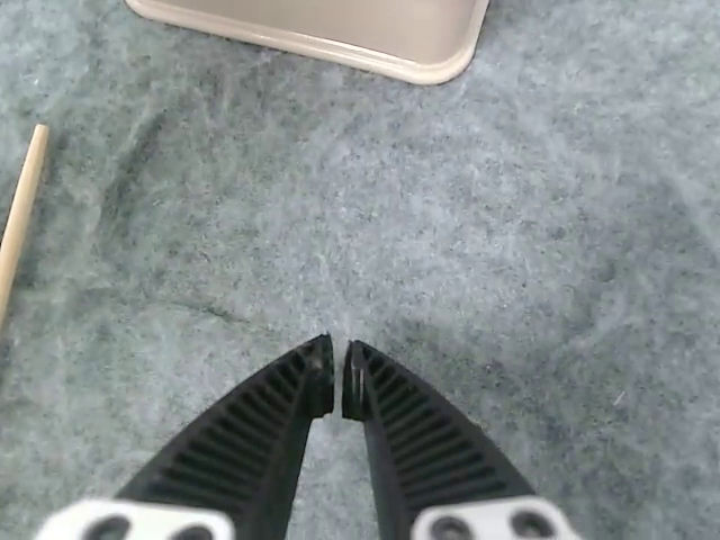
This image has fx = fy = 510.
real distance the point at (577,312) to the point at (122,172) = 163 millimetres
camera range to the point at (500,153) = 179 millimetres
estimated 3D distance, the point at (561,245) to the point at (228,219) = 112 millimetres
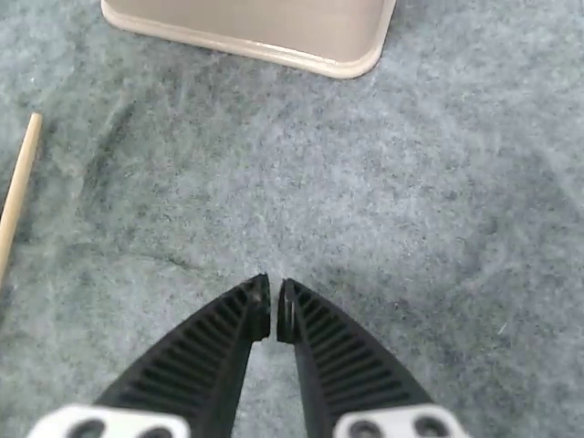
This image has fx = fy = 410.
real distance the point at (133,79) to the point at (40,252) = 89 millimetres
camera range to the point at (578,413) = 139 millimetres
estimated 3D distance, the point at (540,57) to the point at (187,237) = 174 millimetres
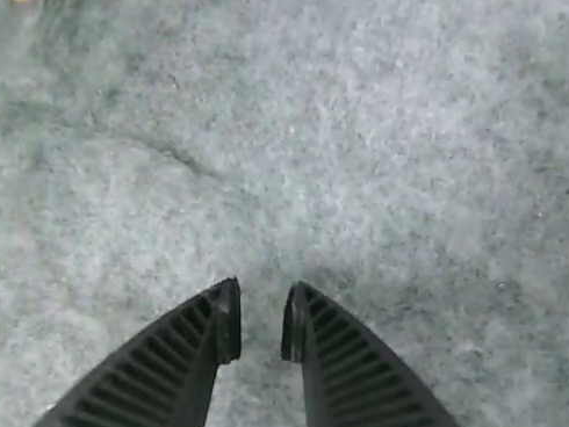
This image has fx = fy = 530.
real distance the point at (364,337) to the point at (19,233) = 91 millimetres
camera range to the point at (403,331) = 134 millimetres
estimated 3D distance, the point at (51,49) to the point at (144,100) = 28 millimetres
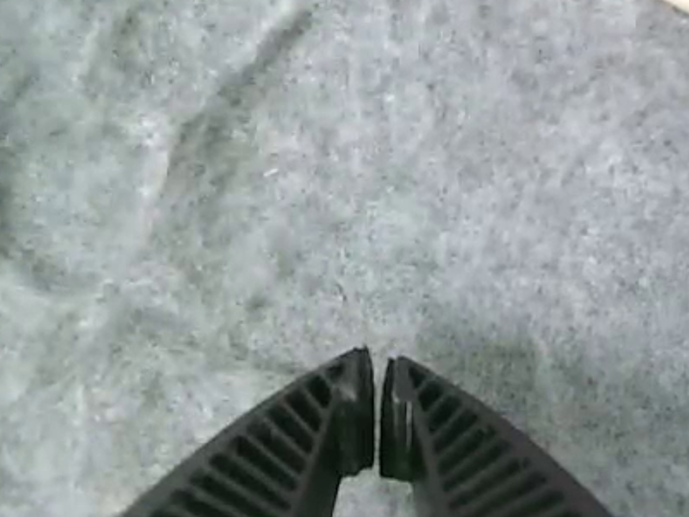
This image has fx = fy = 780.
real distance the point at (85,440) to the point at (314,197) = 63 millimetres
camera range to the point at (223,16) = 170 millimetres
estimated 3D distance, the point at (326,149) to the point at (674,366) = 81 millimetres
